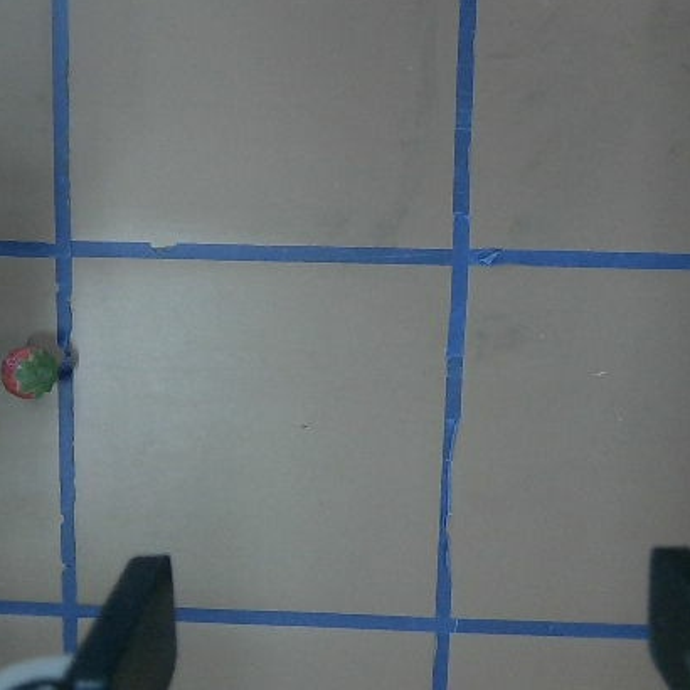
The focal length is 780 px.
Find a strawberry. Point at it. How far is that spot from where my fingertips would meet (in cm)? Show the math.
Where the fingertips would meet: at (406, 570), depth ≈ 16.0 cm
Strawberry: at (29, 369), depth ≈ 46.0 cm
Ahead = object depth − fingertip depth = 46.0 − 16.0 = 30.0 cm
Right of the fingertips ≈ -19.9 cm
Down from the fingertips ≈ -1.1 cm
Total distance = √(ahead² + right² + down²) = √(30.0² + (-19.9)² + (-1.1)²) = 36.0 cm
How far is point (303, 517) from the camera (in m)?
0.494
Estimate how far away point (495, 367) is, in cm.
47.9
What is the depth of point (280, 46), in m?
0.461
